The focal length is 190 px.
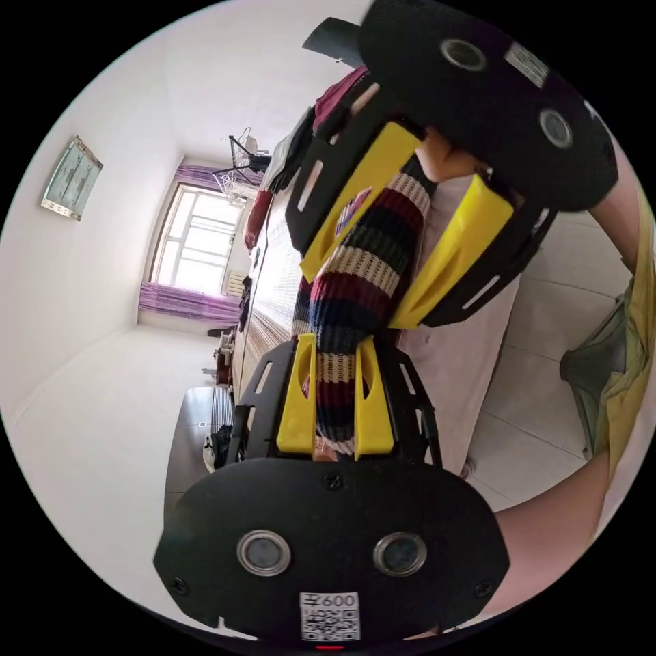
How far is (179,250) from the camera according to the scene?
3491mm

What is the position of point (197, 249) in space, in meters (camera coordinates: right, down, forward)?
(-3.228, -2.060, 3.798)

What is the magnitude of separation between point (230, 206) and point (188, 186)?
1.230 m

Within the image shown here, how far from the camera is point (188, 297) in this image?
3733 millimetres

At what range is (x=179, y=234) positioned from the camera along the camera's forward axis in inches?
131.47

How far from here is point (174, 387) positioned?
2.233 metres

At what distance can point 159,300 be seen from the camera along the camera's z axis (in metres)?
3.292

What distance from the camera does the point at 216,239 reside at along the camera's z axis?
13.184 feet

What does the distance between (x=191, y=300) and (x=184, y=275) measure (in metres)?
0.700

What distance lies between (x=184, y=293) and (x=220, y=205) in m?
2.345

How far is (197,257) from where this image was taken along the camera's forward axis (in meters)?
3.858

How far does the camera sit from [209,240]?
3.905 metres

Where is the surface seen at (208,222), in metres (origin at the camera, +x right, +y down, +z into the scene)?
(-2.953, -2.721, 3.689)

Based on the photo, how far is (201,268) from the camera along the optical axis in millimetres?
4023

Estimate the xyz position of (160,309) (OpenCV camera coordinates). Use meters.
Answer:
(-3.878, -0.552, 3.366)
